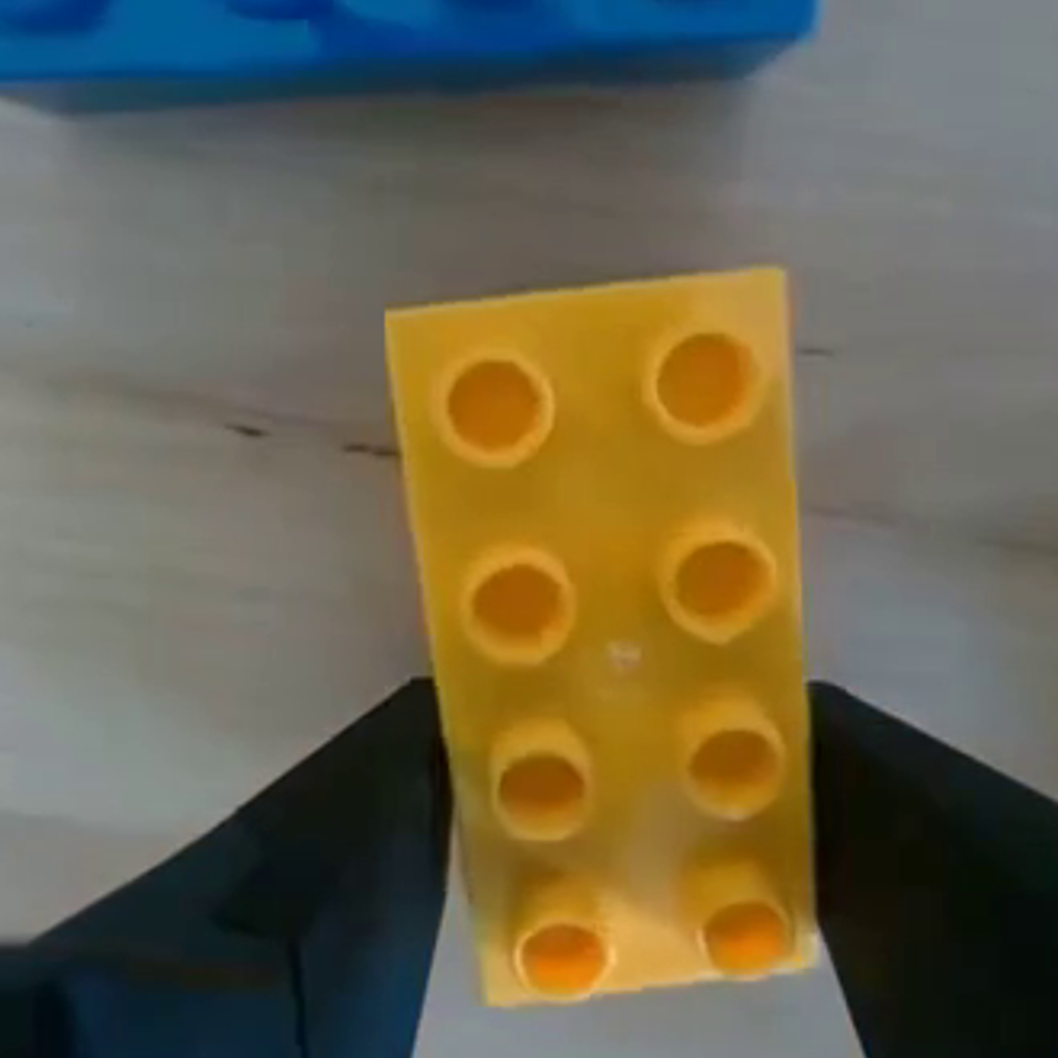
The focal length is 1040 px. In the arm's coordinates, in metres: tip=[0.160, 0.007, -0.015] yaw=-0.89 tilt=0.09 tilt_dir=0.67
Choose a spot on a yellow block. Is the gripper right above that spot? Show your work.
Yellow block: at (617, 610)
Spot straight below the gripper: (635, 712)
Gap right in the picture ≈ -0.004 m
Gap up in the picture ≈ 0.019 m
Picture right, in the arm's axes = (cos(yaw), sin(yaw)) = (cos(-0.89), sin(-0.89)) = (0.629, -0.777)
Picture up, in the arm's axes = (-sin(yaw), cos(yaw)) = (0.777, 0.629)
Move = gap right * picture right + gap up * picture up = -0.004 * (0.629, -0.777) + 0.019 * (0.777, 0.629) = (0.012, 0.015) m
Goal = tip + move = (0.160, 0.007) + (0.012, 0.015) = (0.172, 0.022) m
Length of the move = sqrt(0.012^2 + 0.015^2) = 0.019 m
Lined up (within 0.02 m)? 0.019 < 0.02, so yes
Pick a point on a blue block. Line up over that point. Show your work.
Blue block: at (370, 17)
Spot straight below the gripper: (635, 712)
Gap right in the picture ≈ -0.022 m
Gap up in the picture ≈ 0.063 m
Picture right, in the arm's axes = (cos(yaw), sin(yaw)) = (cos(-0.89), sin(-0.89)) = (0.629, -0.777)
Picture up, in the arm's axes = (-sin(yaw), cos(yaw)) = (0.777, 0.629)
Move = gap right * picture right + gap up * picture up = -0.022 * (0.629, -0.777) + 0.063 * (0.777, 0.629) = (0.035, 0.057) m
Goal = tip + move = (0.160, 0.007) + (0.035, 0.057) = (0.195, 0.064) m
Length of the move = sqrt(0.035^2 + 0.057^2) = 0.067 m
Lined up before the move (within 0.02 m)? 0.067 >= 0.02, so no
